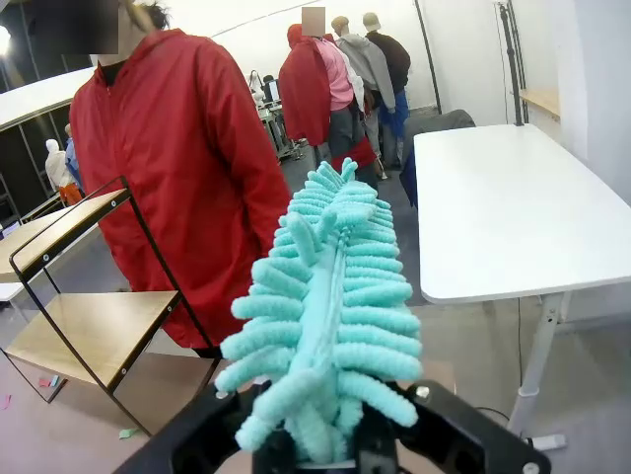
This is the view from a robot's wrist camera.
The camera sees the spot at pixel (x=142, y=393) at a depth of 57.1 cm.
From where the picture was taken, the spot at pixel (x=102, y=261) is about 326.5 cm away.
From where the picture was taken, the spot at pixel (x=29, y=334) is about 53.6 cm away.
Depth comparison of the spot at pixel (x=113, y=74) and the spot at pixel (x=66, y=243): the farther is the spot at pixel (x=113, y=74).
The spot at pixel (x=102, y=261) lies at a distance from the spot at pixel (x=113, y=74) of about 327.4 cm.
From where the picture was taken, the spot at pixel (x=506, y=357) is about 132.4 cm away.
